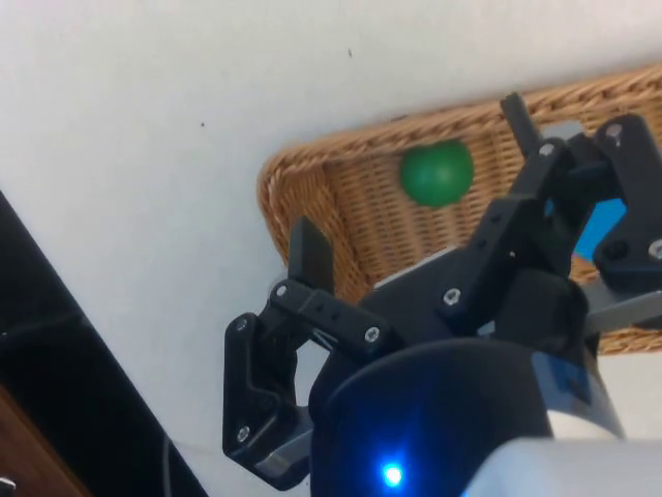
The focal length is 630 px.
Prompt: what is distance of pixel 471,179 to the camera
Report lengths in centimeters. Number only.
Response: 38.6

Prompt: I want to know how far the green ball @ 434,173 is from the camera. Report lengths in centimeters. Number only.
Response: 37.5

Prompt: depth from camera for pixel 288,20
Report lengths in centimeters. Number only.
Response: 38.0

Prompt: Could you check which is nearer to the camera, pixel 76,269 or pixel 102,20?
Response: pixel 102,20

Prompt: Say which is nearer to the lens: pixel 26,212 or pixel 404,185.
Response: pixel 404,185

Prompt: Give the depth of pixel 214,231 relative to the camera. Report lengths in centimeters. Number only.
Response: 48.4

